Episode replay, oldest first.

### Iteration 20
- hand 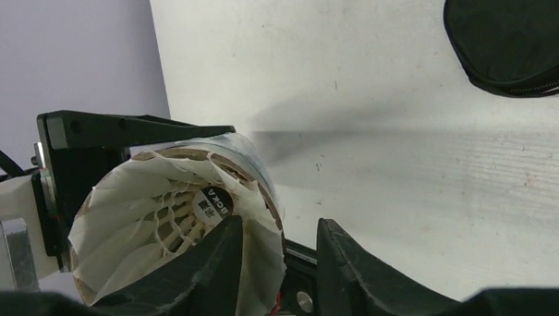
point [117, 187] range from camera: 5.0 inches

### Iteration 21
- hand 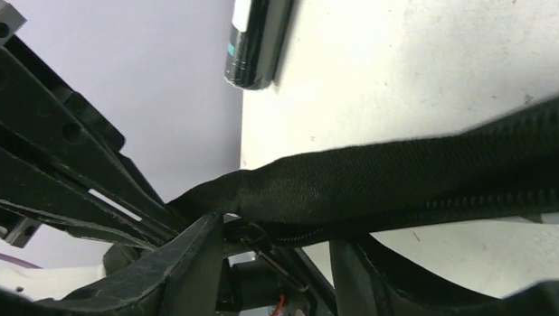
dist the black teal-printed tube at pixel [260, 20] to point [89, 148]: 13.5 inches
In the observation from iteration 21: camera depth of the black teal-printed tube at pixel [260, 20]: 18.3 inches
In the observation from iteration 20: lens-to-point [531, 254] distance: 11.3 inches
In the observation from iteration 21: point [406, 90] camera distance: 11.4 inches
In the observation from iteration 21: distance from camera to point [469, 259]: 9.4 inches
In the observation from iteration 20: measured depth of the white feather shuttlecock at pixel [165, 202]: 5.7 inches
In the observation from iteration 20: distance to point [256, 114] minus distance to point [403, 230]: 5.6 inches
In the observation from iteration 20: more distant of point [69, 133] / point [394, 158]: Point [394, 158]
